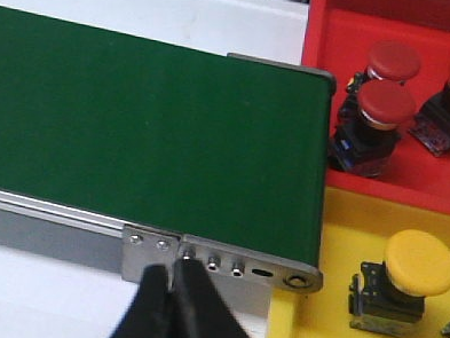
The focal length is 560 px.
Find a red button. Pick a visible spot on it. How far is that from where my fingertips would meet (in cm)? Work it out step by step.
Where the fingertips would meet: at (182, 307), depth ≈ 11.7 cm
Red button: at (394, 60), depth ≈ 39.8 cm
Forward = object depth − fingertip depth = 39.8 − 11.7 = 28.1 cm
Right of the fingertips ≈ 15.6 cm
Down from the fingertips ≈ -9.7 cm
Total distance = √(forward² + right² + down²) = √(28.1² + 15.6² + (-9.7)²) = 33.6 cm
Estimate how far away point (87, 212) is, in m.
0.318
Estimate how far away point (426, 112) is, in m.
0.435
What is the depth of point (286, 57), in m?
0.508
